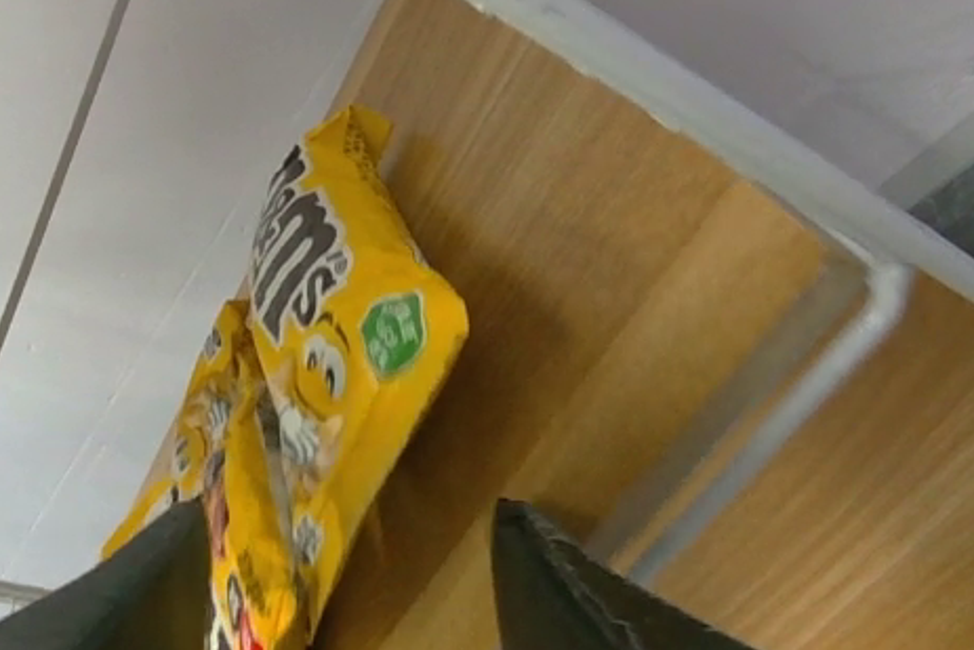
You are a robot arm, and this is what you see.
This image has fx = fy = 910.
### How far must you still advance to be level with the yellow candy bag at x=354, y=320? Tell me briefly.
Close to 34 mm.

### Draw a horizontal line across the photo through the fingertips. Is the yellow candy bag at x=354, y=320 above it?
Yes.

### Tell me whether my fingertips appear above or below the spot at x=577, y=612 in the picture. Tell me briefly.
In the picture, the fingertips are above the spot at x=577, y=612.

